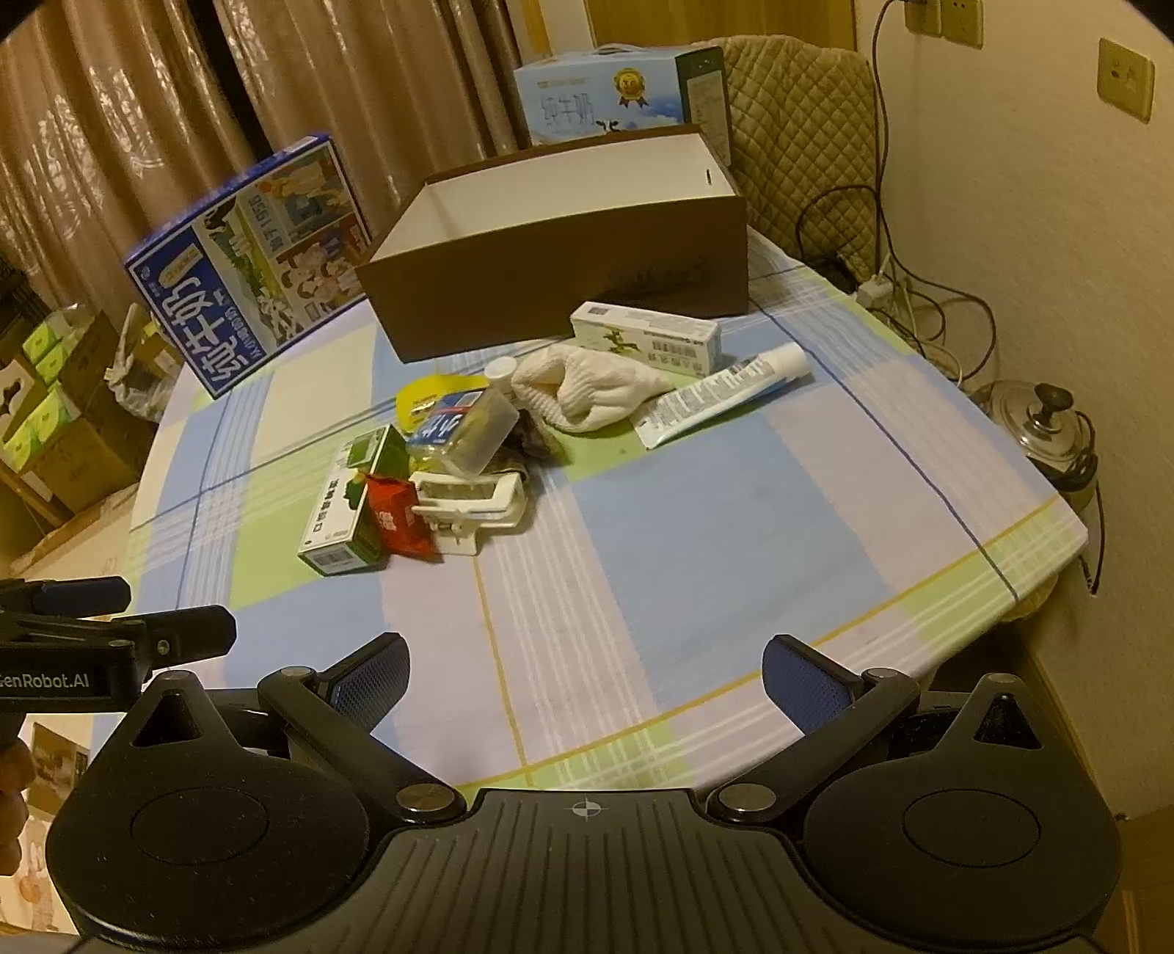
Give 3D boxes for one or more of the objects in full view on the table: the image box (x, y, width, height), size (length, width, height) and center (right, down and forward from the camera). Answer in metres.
- white toothpaste tube: [632, 343, 177, 107], [0.137, 0.032, 0.025], [0.098, -0.063, 0.391] m

